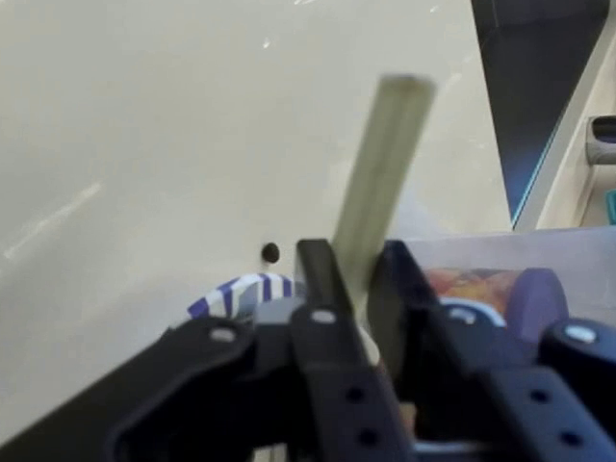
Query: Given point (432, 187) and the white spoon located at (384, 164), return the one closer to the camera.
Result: The white spoon located at (384, 164).
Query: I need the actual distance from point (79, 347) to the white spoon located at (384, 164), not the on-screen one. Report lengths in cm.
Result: 10.6 cm.
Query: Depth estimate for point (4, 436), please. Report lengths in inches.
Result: 7.1 in.
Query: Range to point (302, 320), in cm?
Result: 12.8 cm.
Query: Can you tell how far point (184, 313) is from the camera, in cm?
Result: 24.1 cm.
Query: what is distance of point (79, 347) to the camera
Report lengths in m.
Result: 0.201 m.
